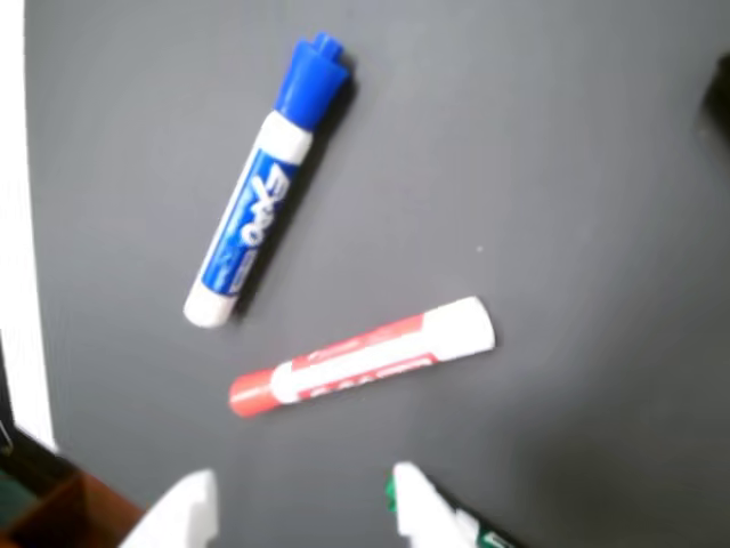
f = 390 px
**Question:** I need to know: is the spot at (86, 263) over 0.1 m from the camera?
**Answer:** Yep

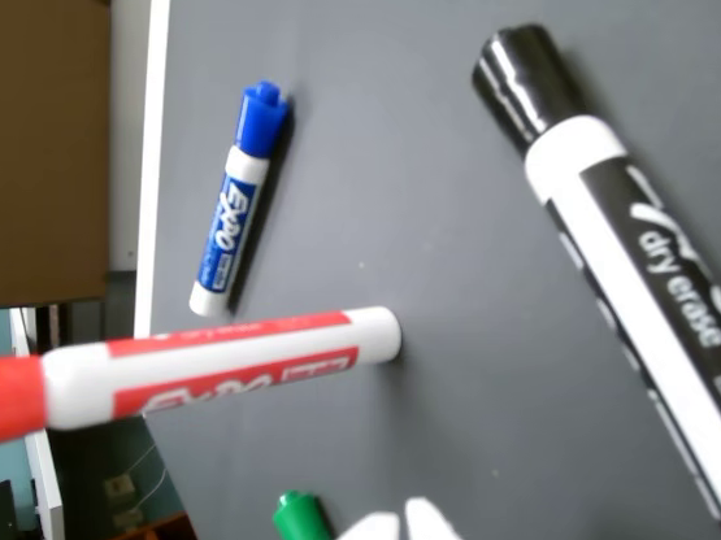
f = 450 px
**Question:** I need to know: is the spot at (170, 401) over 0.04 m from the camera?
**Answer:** Yep

